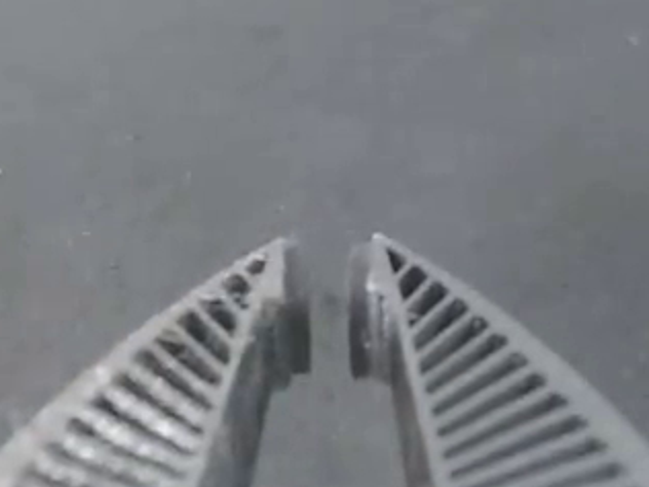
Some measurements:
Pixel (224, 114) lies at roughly 10.5 inches from the camera.
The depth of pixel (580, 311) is 7.9 inches.
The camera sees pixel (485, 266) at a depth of 8.4 inches.
